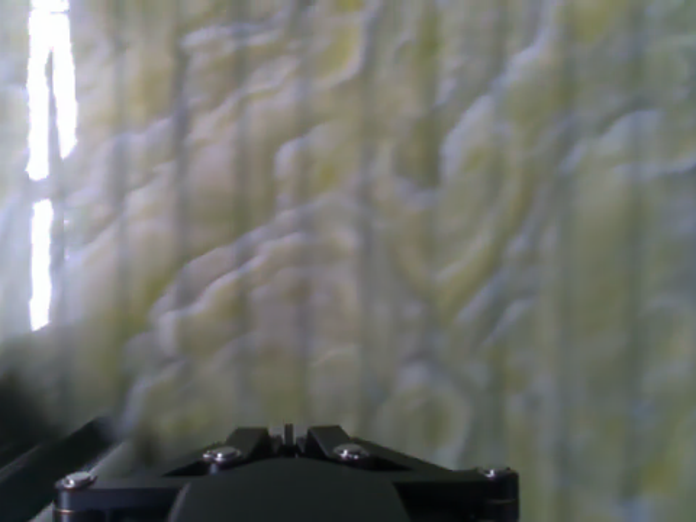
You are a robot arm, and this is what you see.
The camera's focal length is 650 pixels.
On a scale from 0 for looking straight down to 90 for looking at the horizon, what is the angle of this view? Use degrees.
3

